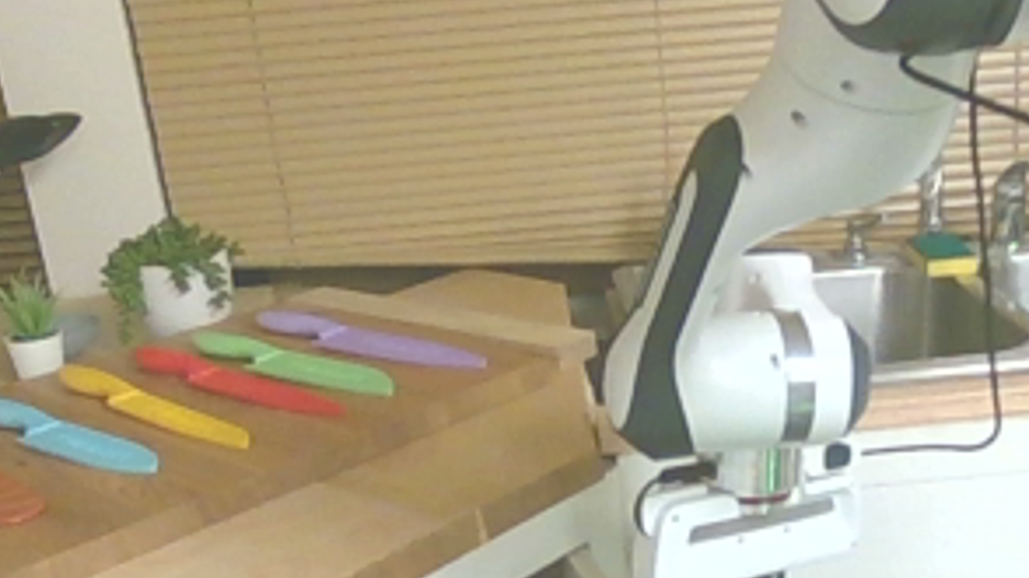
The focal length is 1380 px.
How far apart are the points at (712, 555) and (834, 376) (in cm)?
19.9
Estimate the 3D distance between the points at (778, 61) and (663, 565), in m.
0.403
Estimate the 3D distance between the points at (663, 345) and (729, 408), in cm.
6.9
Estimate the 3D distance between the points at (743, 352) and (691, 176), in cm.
13.5
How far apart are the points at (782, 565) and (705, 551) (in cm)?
8.5
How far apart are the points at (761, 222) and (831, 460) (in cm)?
31.3
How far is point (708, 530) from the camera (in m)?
1.048
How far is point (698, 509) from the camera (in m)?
1.034
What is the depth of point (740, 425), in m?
0.918
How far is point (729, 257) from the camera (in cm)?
82.6
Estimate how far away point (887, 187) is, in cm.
78.5
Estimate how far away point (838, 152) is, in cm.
76.2
